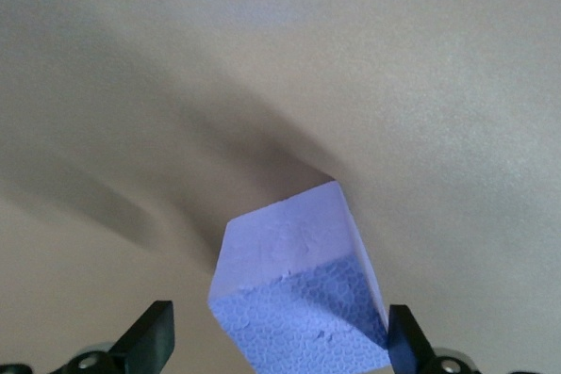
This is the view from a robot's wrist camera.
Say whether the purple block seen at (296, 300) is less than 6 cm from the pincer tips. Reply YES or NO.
YES
